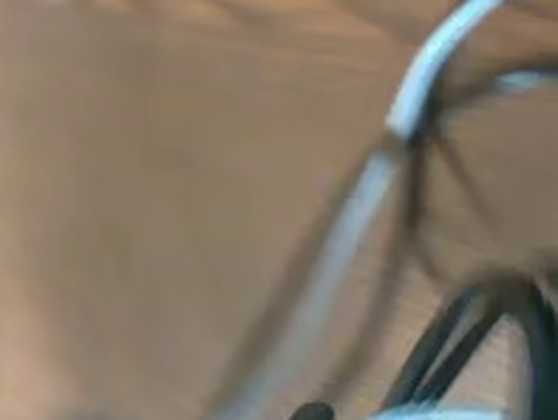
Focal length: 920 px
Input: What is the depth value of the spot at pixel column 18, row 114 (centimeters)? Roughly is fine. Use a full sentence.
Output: From where the picture was taken, the spot at pixel column 18, row 114 is about 52 cm away.
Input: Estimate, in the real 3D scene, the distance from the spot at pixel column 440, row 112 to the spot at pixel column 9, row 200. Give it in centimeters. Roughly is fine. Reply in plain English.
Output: Straight-line distance, the spot at pixel column 440, row 112 to the spot at pixel column 9, row 200: 29 cm.
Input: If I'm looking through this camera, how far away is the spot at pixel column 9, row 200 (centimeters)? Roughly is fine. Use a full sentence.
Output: The depth at the spot at pixel column 9, row 200 is 52 cm.
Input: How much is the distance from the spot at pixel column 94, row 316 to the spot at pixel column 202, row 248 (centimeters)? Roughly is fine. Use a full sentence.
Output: The spot at pixel column 94, row 316 and the spot at pixel column 202, row 248 are 9 cm apart.
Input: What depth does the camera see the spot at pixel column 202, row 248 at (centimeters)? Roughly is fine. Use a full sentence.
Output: The distance from the camera to the spot at pixel column 202, row 248 is 40 cm.
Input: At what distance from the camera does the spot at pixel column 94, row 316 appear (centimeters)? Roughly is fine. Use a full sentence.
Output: Along the camera's viewing axis, the spot at pixel column 94, row 316 is 46 cm out.
